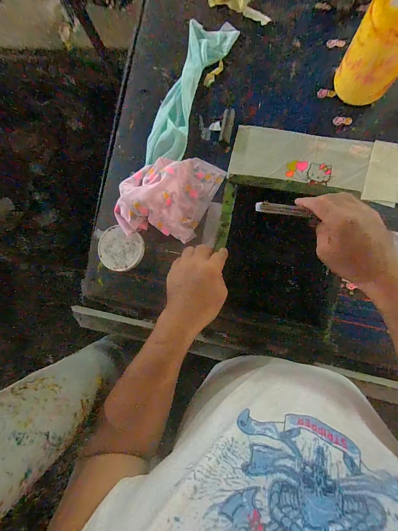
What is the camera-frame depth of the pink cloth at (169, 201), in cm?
47.5
